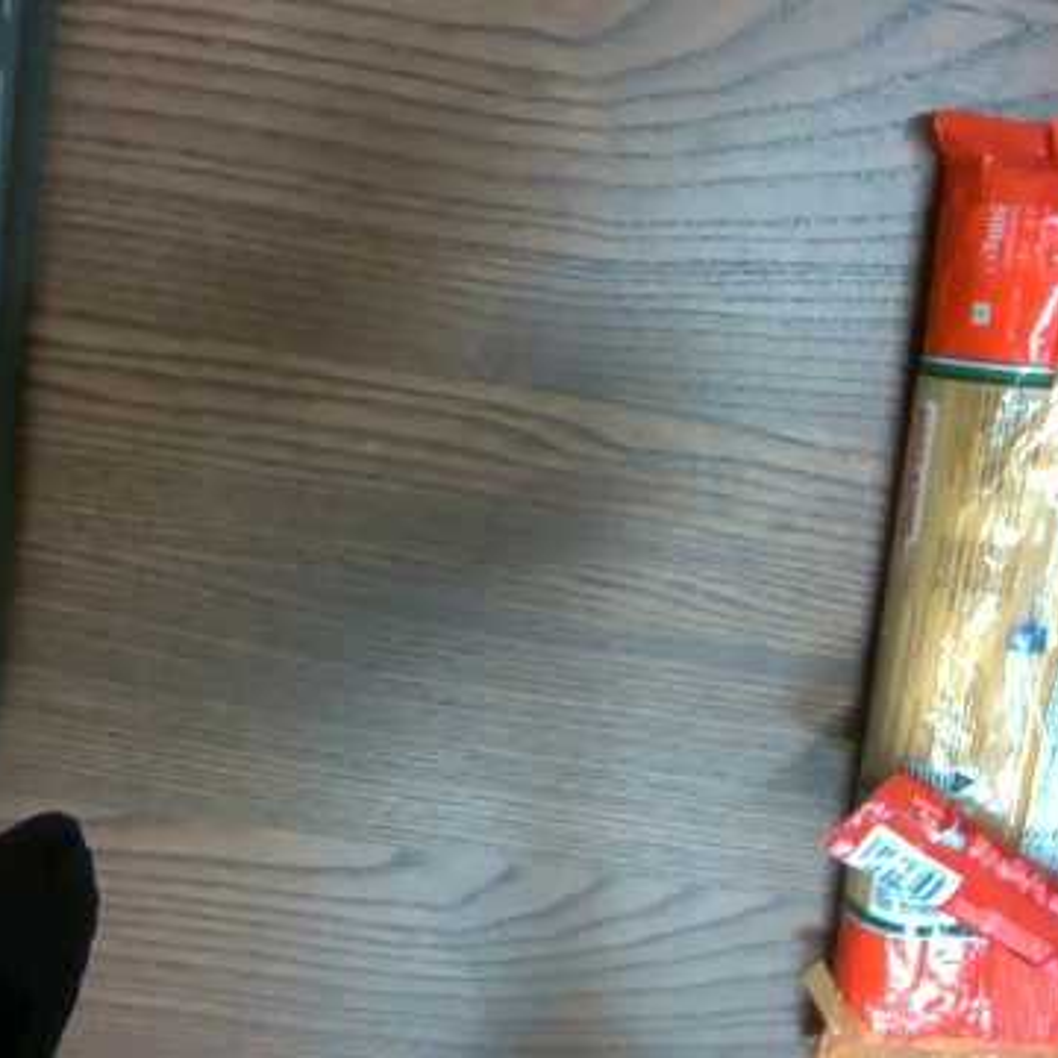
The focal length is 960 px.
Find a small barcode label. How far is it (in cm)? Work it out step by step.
Pixel: (889, 862)
Endpoints: (861, 844), (945, 898)
Size in the image = √((945 − 861)² + (898 − 844)²) = 100 px
Physical size ≈ 3.1 cm
Depth = focal length × physical size ÷ size in the image = 960 × 3.1 ÷ 100 = 29.8 cm
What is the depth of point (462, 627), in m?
0.31
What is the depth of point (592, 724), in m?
0.32
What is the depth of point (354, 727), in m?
0.32
